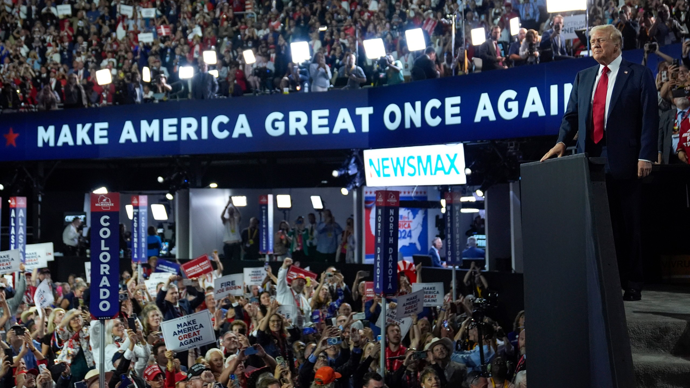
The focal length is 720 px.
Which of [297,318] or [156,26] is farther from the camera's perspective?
[156,26]

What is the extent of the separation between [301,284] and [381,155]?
300 centimetres

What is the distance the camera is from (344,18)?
50.6ft

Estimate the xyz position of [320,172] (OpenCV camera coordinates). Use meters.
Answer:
(-0.65, -0.56, 18.72)

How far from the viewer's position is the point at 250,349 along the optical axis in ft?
26.4

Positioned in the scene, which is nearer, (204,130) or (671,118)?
(671,118)

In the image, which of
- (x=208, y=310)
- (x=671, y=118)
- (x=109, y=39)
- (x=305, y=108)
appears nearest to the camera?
(x=671, y=118)

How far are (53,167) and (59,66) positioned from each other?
2463 millimetres

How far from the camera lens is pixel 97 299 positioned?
7086 millimetres

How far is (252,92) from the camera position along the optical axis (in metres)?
14.6

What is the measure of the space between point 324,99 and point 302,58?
89cm

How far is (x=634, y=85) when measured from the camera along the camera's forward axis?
360 cm

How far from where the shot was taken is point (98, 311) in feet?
23.2

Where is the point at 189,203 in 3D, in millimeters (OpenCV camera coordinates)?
(-3992, 246, 18531)

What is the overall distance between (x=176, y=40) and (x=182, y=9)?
190 centimetres

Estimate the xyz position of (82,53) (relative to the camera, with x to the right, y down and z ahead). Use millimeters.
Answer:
(-6544, -3491, 17922)

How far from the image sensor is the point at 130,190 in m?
20.4

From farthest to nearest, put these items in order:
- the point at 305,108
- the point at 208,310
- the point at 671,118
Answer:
the point at 305,108 → the point at 208,310 → the point at 671,118

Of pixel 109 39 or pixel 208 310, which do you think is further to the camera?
pixel 109 39

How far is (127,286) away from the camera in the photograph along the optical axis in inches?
512

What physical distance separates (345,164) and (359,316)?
258 inches

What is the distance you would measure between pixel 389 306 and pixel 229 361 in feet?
7.73

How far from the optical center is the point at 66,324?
9.32 m
